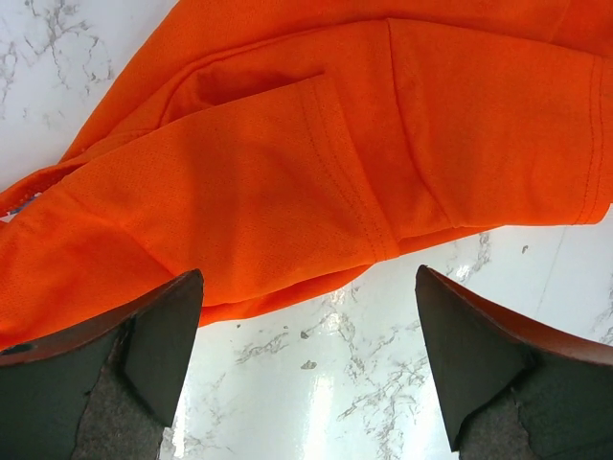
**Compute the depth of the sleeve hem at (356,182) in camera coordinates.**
About 7.5 in

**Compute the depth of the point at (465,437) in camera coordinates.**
About 4.0 in

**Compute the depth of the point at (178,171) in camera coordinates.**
About 7.1 in

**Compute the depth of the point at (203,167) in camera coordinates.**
About 7.1 in

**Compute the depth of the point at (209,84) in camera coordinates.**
About 7.0 in

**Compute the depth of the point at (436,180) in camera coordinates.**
About 8.0 in

